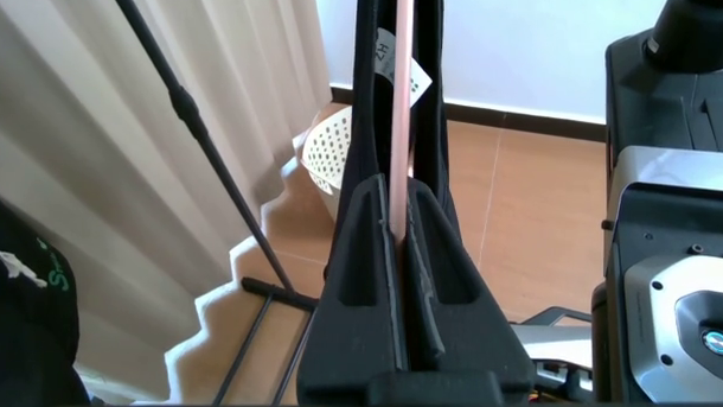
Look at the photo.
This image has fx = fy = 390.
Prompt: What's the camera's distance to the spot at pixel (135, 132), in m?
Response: 0.864

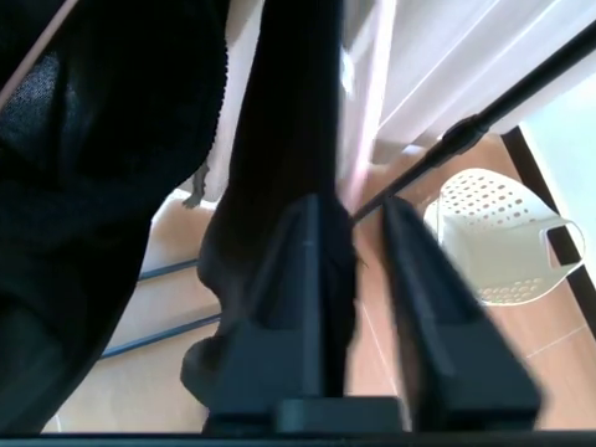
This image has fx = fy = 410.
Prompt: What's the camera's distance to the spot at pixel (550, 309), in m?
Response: 1.416

